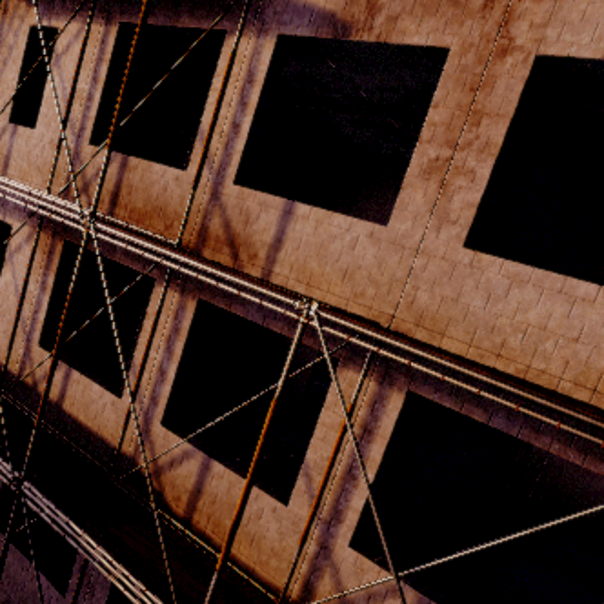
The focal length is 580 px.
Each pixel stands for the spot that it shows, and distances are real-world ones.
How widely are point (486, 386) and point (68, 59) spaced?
10690mm

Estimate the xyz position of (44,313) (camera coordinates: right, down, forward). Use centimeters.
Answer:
(-506, 37, 1208)

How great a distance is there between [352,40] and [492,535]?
10.3 meters

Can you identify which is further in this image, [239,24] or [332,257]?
[239,24]

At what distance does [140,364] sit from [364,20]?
597 cm

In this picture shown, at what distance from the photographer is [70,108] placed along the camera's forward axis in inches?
476

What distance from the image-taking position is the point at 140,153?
1327 centimetres

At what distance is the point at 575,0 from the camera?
6.76 m

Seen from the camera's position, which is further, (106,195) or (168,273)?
(106,195)

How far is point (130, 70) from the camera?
27.5 feet

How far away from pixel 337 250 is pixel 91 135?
20.7 ft

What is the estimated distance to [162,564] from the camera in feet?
24.5

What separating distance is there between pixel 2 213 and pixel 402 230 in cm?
981

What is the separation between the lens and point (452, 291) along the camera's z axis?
694 cm

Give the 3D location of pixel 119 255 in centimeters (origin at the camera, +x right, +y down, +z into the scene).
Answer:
(-320, -69, 1091)

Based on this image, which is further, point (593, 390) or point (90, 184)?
point (90, 184)

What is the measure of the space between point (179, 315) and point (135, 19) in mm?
5516

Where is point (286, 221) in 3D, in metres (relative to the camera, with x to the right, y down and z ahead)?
(-0.19, -1.06, 8.69)

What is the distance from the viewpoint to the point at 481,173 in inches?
277

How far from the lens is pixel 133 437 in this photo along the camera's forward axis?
993 centimetres

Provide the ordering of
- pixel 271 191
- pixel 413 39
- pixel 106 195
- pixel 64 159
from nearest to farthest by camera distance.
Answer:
pixel 413 39 → pixel 106 195 → pixel 64 159 → pixel 271 191

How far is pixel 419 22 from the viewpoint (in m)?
7.94

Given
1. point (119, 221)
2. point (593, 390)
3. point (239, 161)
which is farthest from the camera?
point (119, 221)
